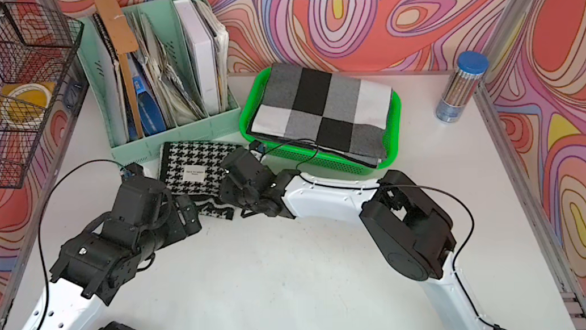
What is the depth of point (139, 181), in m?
0.592
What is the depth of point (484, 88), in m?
1.261
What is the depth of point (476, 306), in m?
0.631
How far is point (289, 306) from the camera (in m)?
0.827
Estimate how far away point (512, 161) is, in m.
1.084
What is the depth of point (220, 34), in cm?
94.9
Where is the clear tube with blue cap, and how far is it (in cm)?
(471, 65), 98.0 cm
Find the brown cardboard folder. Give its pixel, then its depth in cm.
(126, 45), 81.2 cm
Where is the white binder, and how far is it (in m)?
(181, 108), 1.055 m
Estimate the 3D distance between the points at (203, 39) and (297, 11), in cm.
29.8
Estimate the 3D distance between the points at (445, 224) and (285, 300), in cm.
40.1
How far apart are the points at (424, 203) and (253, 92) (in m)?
0.565
